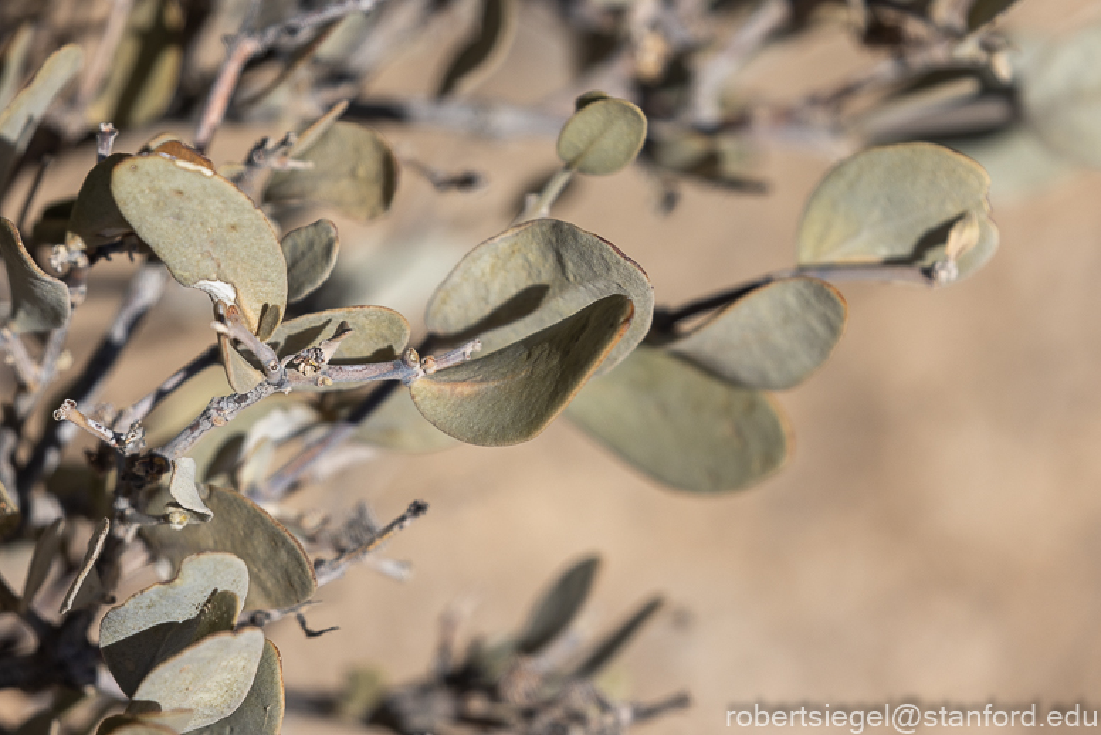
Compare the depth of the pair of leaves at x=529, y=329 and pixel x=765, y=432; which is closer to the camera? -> The pair of leaves at x=529, y=329
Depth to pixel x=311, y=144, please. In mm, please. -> 165 millimetres
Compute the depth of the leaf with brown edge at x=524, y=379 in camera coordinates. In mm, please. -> 132 millimetres
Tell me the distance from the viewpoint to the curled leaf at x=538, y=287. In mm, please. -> 144 millimetres
